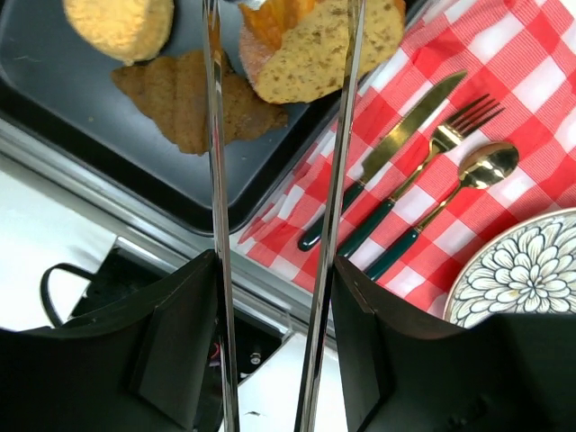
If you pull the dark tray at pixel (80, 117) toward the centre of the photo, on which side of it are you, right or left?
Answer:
Right.
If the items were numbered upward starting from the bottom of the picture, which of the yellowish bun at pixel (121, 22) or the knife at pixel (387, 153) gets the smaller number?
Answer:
The knife.
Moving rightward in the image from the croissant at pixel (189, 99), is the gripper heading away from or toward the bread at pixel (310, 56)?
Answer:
Toward.
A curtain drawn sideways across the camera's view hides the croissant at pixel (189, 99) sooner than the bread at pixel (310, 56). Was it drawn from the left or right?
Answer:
Left.
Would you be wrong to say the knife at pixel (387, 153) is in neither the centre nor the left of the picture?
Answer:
No.
